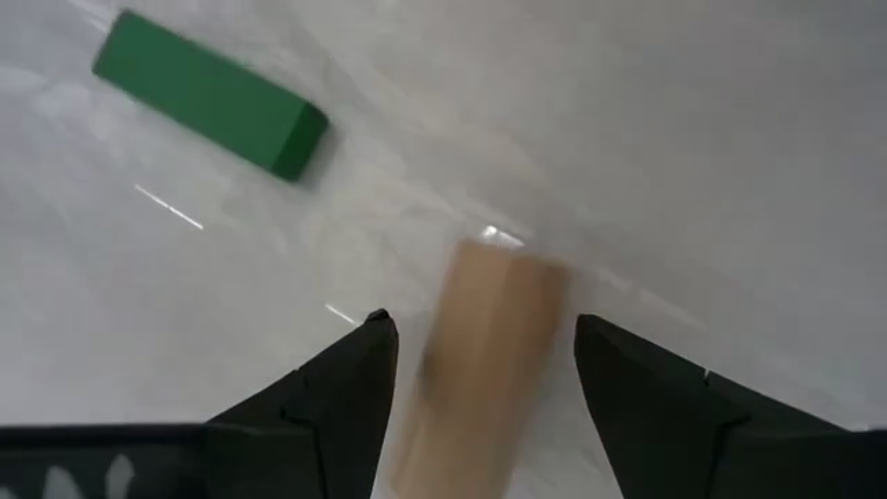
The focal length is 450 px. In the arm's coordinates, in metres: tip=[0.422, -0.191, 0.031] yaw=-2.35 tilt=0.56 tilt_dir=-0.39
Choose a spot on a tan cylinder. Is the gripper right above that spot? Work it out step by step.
Tan cylinder: pixel (478, 362)
Spot straight below the gripper: (494, 331)
Gap right in the image ≈ -0.004 m
Gap up in the image ≈ -0.008 m
Image right, in the arm's axes = (cos(yaw), sin(yaw)) = (cos(-2.35), sin(-2.35)) = (-0.703, -0.711)
Image up, in the arm's axes = (-sin(yaw), cos(yaw)) = (0.711, -0.703)
Move = gap right × image right + gap up × image up = -0.004 × (-0.703, -0.711) + (-0.008) × (0.711, -0.703) = (-0.003, 0.008) m
New position = tip + move = (0.422, -0.191) + (-0.003, 0.008) = (0.419, -0.183) m
Distance to move = √((-0.003)² + 0.008²) = 0.009 m
Lined up (within 0.02 m)? 0.009 < 0.02, so yes
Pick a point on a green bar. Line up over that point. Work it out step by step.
Green bar: pixel (212, 94)
Spot straight below the gripper: (494, 331)
Gap right in the image ≈ -0.087 m
Gap up in the image ≈ 0.074 m
Image right, in the arm's axes = (cos(yaw), sin(yaw)) = (cos(-2.35), sin(-2.35)) = (-0.703, -0.711)
Image up, in the arm's axes = (-sin(yaw), cos(yaw)) = (0.711, -0.703)
Move = gap right × image right + gap up × image up = -0.087 × (-0.703, -0.711) + 0.074 × (0.711, -0.703) = (0.114, 0.010) m
New position = tip + move = (0.422, -0.191) + (0.114, 0.010) = (0.536, -0.181) m
Distance to move = √(0.114² + 0.010²) = 0.114 m
Already lined up (within 0.02 m)? 0.114 ≥ 0.02, so no
